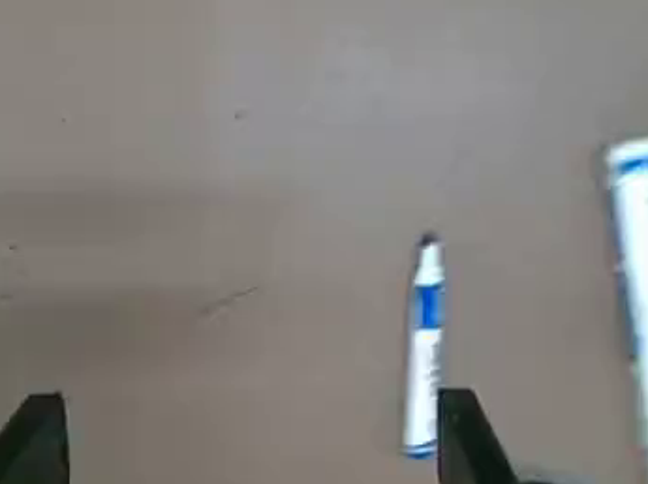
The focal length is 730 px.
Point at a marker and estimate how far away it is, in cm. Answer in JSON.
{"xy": [431, 274], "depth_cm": 45.1}
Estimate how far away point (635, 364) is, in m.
0.46
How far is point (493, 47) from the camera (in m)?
0.46
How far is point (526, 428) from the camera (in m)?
0.46
